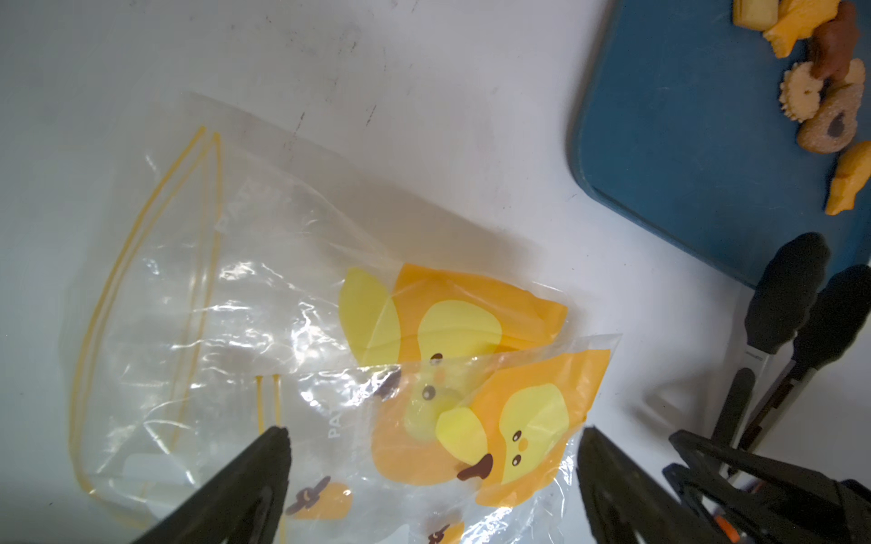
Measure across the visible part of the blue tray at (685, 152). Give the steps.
True size ≈ 16.0 cm
Edge pixels: (677, 246), (783, 59)
Size in the image = √((783 − 677)² + (246 − 59)²) = 215 px
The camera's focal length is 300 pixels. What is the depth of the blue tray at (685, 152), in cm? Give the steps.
Distance from the camera = focal length × true size / size in the image = 300 × 16.0 / 215 = 22.3 cm
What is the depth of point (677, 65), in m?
0.206
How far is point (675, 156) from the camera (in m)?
0.216
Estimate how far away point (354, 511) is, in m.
0.175
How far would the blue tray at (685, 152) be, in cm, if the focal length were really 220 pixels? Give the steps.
Distance from the camera = focal length × true size / size in the image = 220 × 16.0 / 215 = 16.4 cm
